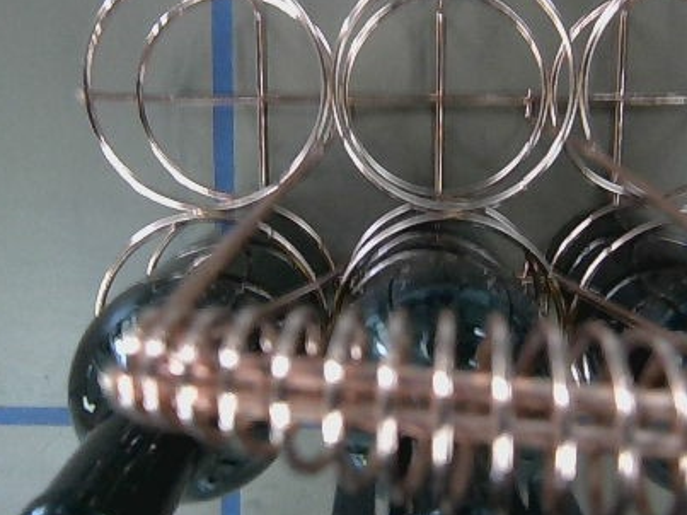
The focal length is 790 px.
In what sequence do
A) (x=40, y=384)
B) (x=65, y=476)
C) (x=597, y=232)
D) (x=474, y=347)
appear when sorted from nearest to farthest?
(x=65, y=476), (x=474, y=347), (x=597, y=232), (x=40, y=384)

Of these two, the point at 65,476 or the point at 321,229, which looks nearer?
the point at 65,476

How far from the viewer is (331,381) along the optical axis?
13.4 cm

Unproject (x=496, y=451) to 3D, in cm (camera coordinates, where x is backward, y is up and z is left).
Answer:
(-13.4, -3.3, -2.6)

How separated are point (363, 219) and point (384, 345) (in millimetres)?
182

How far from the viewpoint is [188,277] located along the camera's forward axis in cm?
25.5

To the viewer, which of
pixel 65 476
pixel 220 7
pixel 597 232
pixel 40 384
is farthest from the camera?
pixel 40 384

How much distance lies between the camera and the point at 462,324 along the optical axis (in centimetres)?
21.1

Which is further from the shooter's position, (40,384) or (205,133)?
(40,384)

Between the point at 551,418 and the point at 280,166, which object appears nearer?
the point at 551,418

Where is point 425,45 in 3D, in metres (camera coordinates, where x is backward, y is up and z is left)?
(-0.379, 0.103, -0.039)

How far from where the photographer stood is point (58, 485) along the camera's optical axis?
16.4cm

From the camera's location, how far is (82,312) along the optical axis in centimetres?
41.4

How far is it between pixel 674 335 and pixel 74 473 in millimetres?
167

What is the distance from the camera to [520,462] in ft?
0.48

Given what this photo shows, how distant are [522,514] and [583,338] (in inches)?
5.35

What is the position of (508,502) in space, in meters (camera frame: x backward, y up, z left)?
(-0.138, -0.043, -0.029)

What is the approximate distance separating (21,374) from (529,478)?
341 mm

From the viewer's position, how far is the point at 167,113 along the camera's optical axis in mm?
395

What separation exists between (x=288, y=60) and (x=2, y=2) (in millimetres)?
142

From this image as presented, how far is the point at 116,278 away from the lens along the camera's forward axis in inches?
16.15

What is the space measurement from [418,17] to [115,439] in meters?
0.27

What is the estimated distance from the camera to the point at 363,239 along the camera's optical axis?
1.278ft
